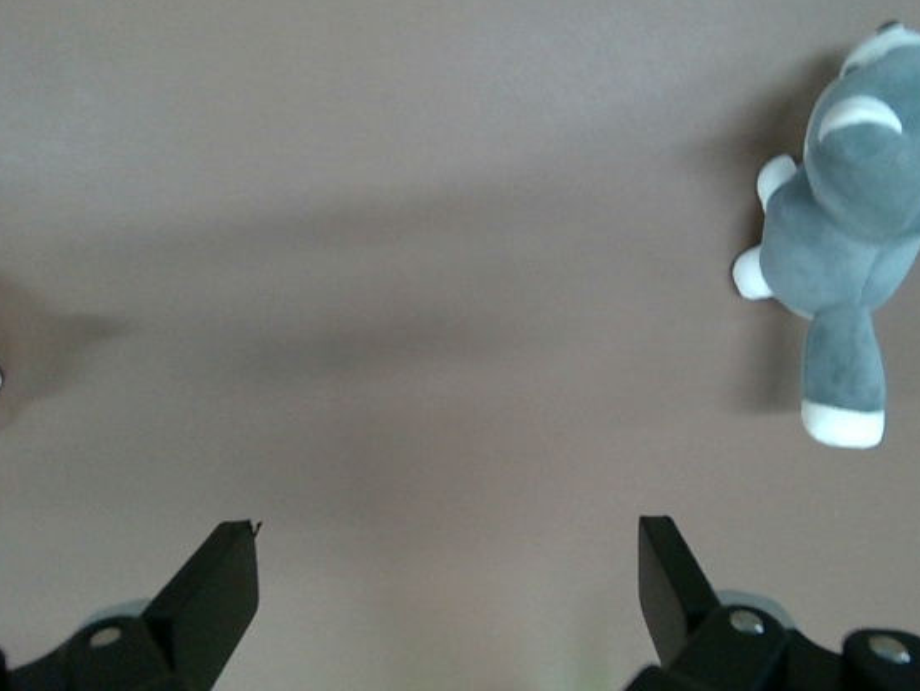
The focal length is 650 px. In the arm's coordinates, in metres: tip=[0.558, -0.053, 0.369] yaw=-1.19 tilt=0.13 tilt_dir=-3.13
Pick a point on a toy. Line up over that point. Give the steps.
Toy: at (912, 146)
Going straight down, the gripper lands at: (494, 258)
Error right in the picture ≈ 0.236 m
Error up in the picture ≈ 0.091 m
Picture right, in the arm's axes = (cos(yaw), sin(yaw)) = (cos(-1.19), sin(-1.19)) = (0.372, -0.928)
Picture up, in the arm's axes = (-sin(yaw), cos(yaw)) = (0.928, 0.372)
Move = error right × picture right + error up × picture up = 0.236 × (0.372, -0.928) + 0.091 × (0.928, 0.372) = (0.172, -0.185) m
Target = tip + move = (0.558, -0.053) + (0.172, -0.185) = (0.730, -0.238) m
Length of the move = √(0.172² + (-0.185)²) = 0.253 m
Lined up already (within 0.02 m)? 0.253 ≥ 0.02, so no
